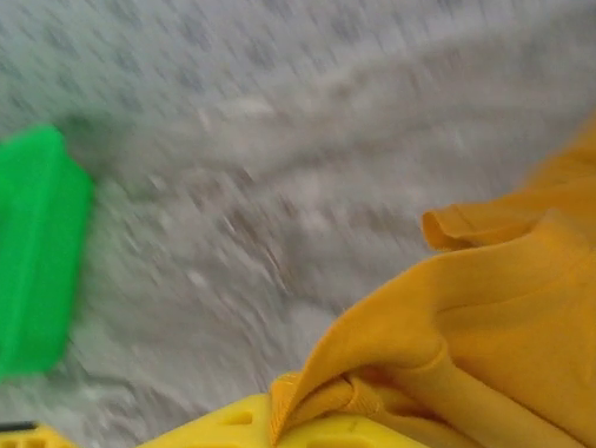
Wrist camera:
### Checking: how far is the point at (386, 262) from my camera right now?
Maybe 17.5 inches.

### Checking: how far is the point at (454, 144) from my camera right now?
Maybe 18.2 inches.

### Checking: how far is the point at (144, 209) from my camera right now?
Maybe 24.8 inches.

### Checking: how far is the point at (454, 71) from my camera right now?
Maybe 19.7 inches.

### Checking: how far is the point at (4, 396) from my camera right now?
Maybe 23.7 inches.

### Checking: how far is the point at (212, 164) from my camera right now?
Maybe 23.8 inches.

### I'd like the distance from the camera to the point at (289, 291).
It's about 18.7 inches away.

